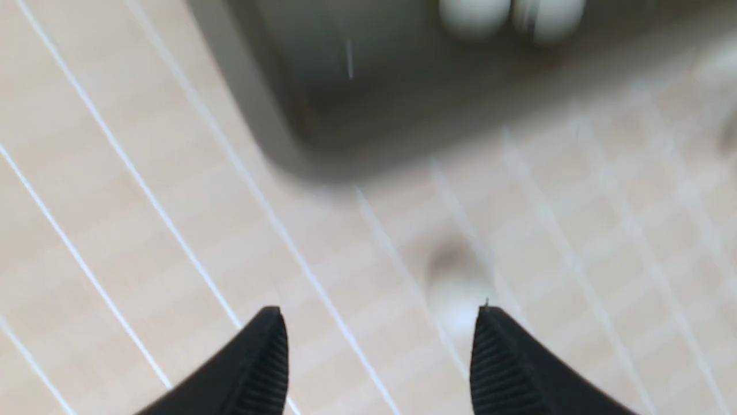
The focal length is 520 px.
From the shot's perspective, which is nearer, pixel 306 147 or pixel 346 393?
pixel 306 147

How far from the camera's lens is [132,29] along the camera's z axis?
27.5 centimetres

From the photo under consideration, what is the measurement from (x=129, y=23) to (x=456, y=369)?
10.43 inches

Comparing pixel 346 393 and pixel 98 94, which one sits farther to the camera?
pixel 346 393

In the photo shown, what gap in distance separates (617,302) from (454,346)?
0.111 meters

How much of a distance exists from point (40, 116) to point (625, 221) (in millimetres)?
339

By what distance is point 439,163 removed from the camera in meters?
0.304

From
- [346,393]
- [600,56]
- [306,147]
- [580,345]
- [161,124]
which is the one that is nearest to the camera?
[306,147]

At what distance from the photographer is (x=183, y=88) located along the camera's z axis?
27.8 centimetres

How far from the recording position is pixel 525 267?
1.040 ft

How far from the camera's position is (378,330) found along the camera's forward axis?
300 mm

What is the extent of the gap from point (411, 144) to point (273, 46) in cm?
12.0

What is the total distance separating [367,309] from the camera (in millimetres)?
298

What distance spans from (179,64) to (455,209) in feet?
0.565

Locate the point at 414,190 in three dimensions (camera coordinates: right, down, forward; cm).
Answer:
(2.6, -1.4, 30.1)

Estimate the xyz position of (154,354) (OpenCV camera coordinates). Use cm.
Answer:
(-11.5, 7.4, 27.6)

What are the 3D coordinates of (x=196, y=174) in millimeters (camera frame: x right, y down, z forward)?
(-93, -21, 279)

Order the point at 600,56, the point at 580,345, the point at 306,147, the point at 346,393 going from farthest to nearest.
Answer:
the point at 580,345
the point at 346,393
the point at 600,56
the point at 306,147

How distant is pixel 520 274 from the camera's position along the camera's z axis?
31.6cm

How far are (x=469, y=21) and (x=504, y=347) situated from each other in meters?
0.234

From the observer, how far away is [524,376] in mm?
85

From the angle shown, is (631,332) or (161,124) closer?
(161,124)

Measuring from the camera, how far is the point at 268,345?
0.097m
